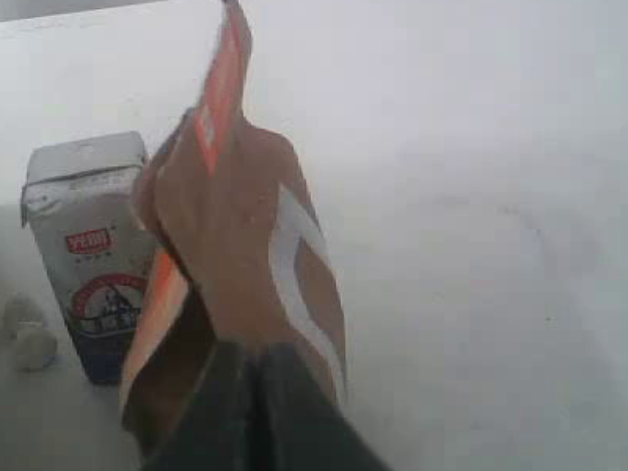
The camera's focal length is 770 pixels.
far object the point at 324,153 vs the carton at pixel 96,253: point at 324,153
far object the point at 40,41 vs the point at 492,413: point at 40,41
far object the point at 388,217 vs the point at 595,465: point at 388,217
far object the point at 14,3 vs the point at 38,443: point at 14,3
measured distance the point at 40,41 to the carton at pixel 96,253 (m): 0.453
the point at 14,3 / the point at 388,217 distance (m): 0.540
